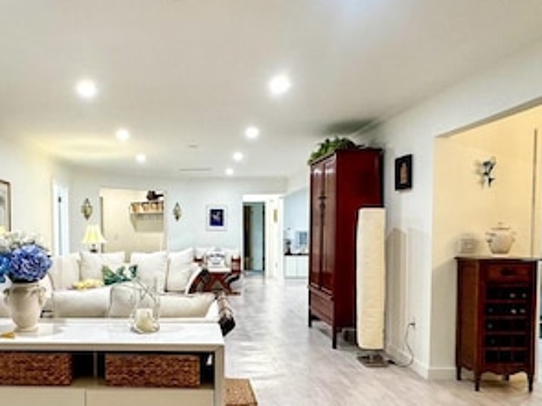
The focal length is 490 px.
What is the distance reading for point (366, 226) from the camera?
17.2ft

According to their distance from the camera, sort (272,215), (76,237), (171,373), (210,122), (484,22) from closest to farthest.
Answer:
(171,373)
(484,22)
(210,122)
(76,237)
(272,215)

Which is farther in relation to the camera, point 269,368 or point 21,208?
point 21,208

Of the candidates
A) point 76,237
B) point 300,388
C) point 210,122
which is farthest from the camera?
point 76,237

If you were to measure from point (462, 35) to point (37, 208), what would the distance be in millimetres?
6059

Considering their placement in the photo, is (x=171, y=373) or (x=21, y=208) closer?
(x=171, y=373)

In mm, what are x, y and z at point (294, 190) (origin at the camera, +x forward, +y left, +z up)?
(12150, -428, 243)

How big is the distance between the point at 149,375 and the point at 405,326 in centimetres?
350

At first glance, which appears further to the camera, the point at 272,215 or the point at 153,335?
the point at 272,215

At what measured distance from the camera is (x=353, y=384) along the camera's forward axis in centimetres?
428

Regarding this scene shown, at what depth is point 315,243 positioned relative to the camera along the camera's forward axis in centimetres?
655

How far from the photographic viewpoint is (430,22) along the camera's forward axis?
3.07 m

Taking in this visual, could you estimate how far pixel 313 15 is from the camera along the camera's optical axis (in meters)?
2.84

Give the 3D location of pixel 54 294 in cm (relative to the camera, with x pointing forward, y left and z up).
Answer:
(276, 132, -56)

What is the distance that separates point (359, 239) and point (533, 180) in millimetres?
1526

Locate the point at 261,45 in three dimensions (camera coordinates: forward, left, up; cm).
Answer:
(326, 10, 97)

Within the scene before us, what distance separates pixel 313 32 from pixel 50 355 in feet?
7.59

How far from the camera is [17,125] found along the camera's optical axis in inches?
214

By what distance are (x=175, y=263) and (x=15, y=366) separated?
5.66 metres

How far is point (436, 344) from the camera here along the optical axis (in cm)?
459

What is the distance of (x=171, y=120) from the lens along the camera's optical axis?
539 centimetres

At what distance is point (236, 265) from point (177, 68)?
8325mm

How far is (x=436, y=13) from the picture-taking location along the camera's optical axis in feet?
9.65
